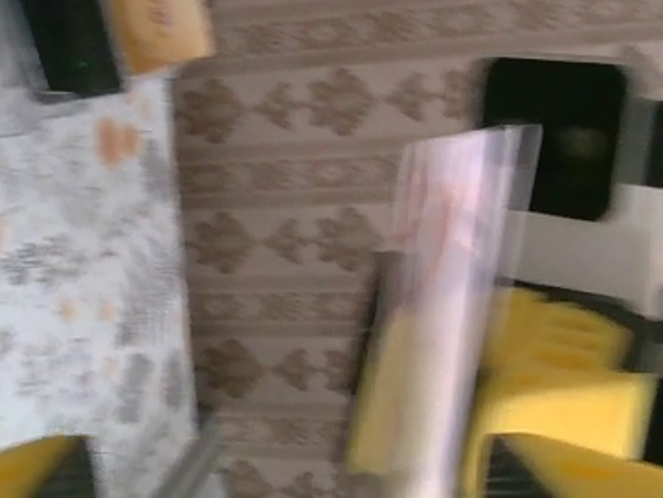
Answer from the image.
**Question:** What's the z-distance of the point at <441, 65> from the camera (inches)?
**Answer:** 27.5 inches.

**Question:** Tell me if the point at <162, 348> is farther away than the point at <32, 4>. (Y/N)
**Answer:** Y.

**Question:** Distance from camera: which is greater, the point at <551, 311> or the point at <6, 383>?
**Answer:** The point at <6, 383>.

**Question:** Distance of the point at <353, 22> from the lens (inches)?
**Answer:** 27.7 inches.

